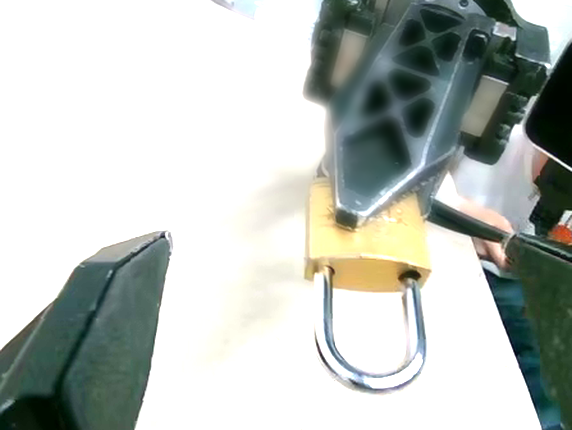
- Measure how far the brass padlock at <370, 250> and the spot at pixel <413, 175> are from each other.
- 1.8 cm.
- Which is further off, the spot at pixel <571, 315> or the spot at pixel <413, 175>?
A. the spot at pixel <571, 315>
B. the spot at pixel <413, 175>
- B
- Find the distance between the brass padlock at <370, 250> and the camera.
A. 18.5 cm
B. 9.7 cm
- B
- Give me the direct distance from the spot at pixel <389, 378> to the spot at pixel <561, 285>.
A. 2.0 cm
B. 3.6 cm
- B
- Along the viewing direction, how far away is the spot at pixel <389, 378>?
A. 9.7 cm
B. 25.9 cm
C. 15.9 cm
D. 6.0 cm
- A
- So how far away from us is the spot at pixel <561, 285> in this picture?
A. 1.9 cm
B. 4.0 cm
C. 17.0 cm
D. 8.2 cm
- D
